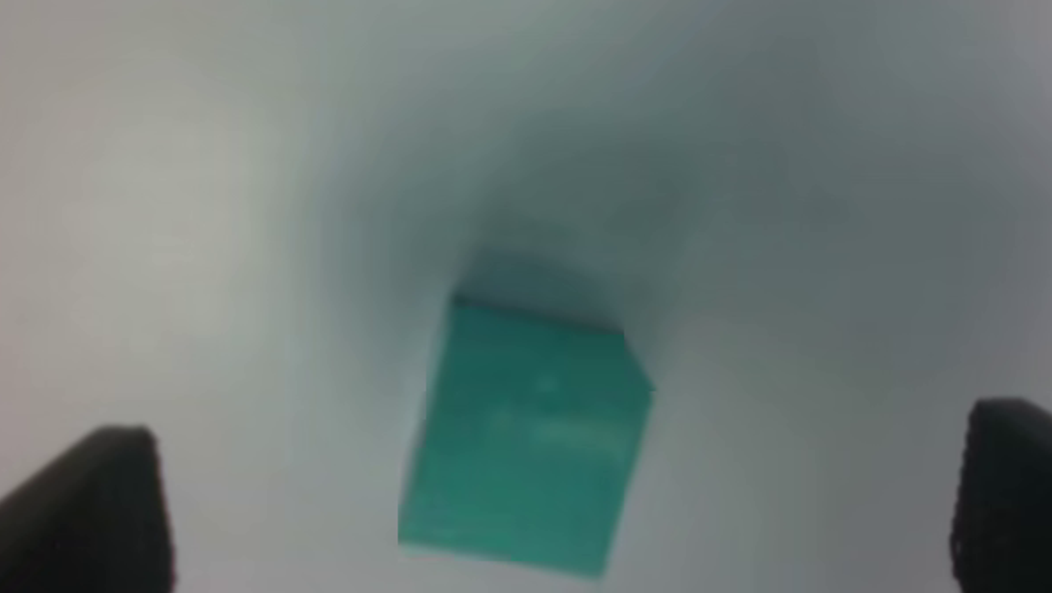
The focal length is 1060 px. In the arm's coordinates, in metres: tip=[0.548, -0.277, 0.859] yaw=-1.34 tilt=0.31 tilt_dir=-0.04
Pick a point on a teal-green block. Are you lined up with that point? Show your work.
Teal-green block: pixel (529, 448)
Going straight down, the gripper lands at: (481, 286)
Offset right in the picture ≈ 0.005 m
Offset up in the picture ≈ -0.025 m
Picture right, in the arm's axes = (cos(yaw), sin(yaw)) = (cos(-1.34), sin(-1.34)) = (0.229, -0.973)
Picture up, in the arm's axes = (-sin(yaw), cos(yaw)) = (0.973, 0.229)
Move = offset right × picture right + offset up × picture up = 0.005 × (0.229, -0.973) + (-0.025) × (0.973, 0.229) = (-0.023, -0.011) m
New position = tip + move = (0.548, -0.277) + (-0.023, -0.011) = (0.525, -0.288) m
Distance to move = √((-0.023)² + (-0.011)²) = 0.025 m
Lined up (within 0.02 m)? 0.025 ≥ 0.02, so no
